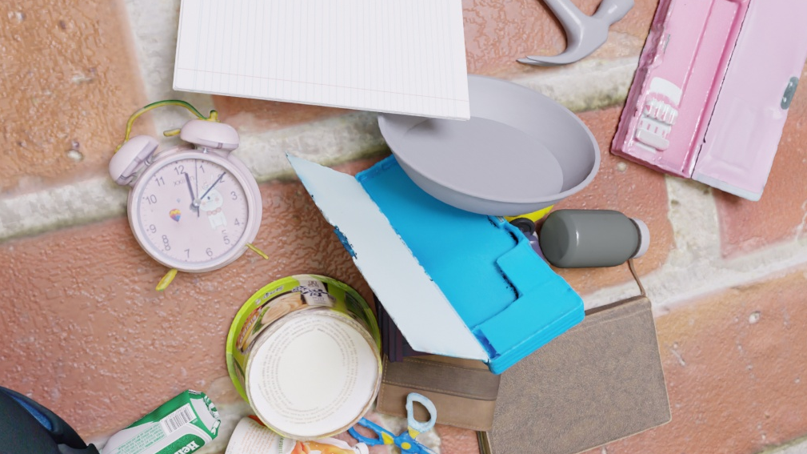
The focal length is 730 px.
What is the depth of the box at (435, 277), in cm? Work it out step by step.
Endpoints: (307, 160), (499, 374)
Actual span ~ 24.3 cm
Apparent span = sqrt((499 - 307)**2 + (374 - 160)**2) = 288 px
Depth = focal length * actual span / apparent span = 730 * 24.3 / 288 = 61.6 cm
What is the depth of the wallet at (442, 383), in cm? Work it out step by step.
Endpoints: (382, 378), (497, 398)
Actual span ~ 11.5 cm
Apparent span = sqrt((497 - 382)**2 + (398 - 378)**2) = 117 px
Depth = focal length * actual span / apparent span = 730 * 11.5 / 117 = 71.8 cm
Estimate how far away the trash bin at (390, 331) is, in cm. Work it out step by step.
Endpoints: (381, 332), (538, 244)
Actual span ~ 16.7 cm
Apparent span = sqrt((538 - 381)**2 + (332 - 244)**2) = 180 px
Depth = focal length * actual span / apparent span = 730 * 16.7 / 180 = 67.7 cm
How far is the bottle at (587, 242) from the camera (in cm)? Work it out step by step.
Endpoints: (538, 238), (649, 238)
Actual span ~ 11.4 cm
Apparent span = 649 - 538 = 111 px
Depth = focal length * actual span / apparent span = 730 * 11.4 / 111 = 75.0 cm
